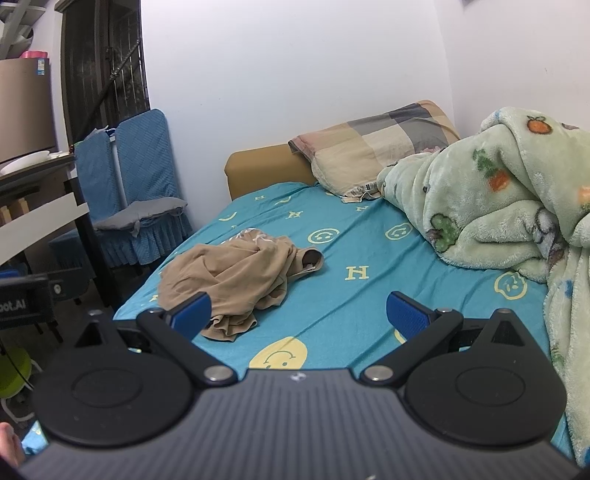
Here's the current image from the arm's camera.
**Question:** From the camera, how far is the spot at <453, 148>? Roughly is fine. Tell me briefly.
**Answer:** Depth: 45 cm.

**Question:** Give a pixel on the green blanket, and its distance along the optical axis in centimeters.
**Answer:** <498, 199>, 36 cm

